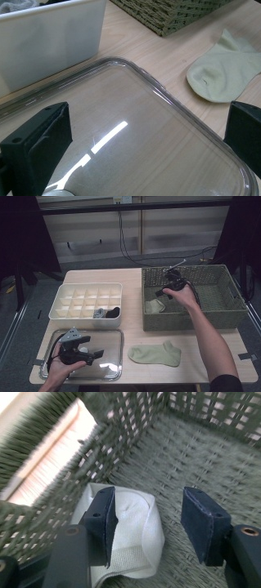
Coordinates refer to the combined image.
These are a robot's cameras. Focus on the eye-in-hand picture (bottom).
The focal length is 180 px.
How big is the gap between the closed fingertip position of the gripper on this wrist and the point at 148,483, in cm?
7.3

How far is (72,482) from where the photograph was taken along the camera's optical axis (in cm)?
14.7

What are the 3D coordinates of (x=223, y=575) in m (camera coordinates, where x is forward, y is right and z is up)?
(0.143, 0.076, -0.070)

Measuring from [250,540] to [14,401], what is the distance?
212mm

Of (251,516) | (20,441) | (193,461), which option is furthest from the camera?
(193,461)

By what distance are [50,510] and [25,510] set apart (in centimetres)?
2.2

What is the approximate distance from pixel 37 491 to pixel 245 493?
23.0 centimetres

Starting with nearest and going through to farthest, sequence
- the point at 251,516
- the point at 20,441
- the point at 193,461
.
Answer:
the point at 20,441 < the point at 251,516 < the point at 193,461

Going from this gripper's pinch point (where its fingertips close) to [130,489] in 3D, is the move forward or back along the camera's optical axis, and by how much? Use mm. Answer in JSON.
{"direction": "forward", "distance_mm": 60}

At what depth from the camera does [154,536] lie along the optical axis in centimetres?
13.8

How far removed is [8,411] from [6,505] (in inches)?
4.31

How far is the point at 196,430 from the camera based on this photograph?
7.27 inches

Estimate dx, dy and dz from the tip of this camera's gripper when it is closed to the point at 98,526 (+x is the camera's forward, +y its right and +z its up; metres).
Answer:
(-0.039, -0.024, -0.009)

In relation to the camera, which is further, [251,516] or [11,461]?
[251,516]

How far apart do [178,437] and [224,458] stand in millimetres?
51

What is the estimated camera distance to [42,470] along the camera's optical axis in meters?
0.229

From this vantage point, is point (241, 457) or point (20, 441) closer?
point (20, 441)

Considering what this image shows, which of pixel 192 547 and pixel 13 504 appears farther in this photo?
pixel 192 547

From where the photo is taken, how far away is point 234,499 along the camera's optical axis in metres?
0.157

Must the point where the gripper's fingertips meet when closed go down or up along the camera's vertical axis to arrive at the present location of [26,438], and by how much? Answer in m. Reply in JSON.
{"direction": "up", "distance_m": 0.035}

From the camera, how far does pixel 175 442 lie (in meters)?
0.187

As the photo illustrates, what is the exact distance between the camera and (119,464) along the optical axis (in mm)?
194

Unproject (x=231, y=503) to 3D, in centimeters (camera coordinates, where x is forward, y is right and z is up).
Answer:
(15.7, 9.2, -1.2)

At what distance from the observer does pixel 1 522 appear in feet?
0.374

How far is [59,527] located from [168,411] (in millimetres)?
170

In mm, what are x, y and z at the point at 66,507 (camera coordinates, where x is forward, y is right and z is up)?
(160, -57, -16)

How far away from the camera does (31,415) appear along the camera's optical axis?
0.094 meters
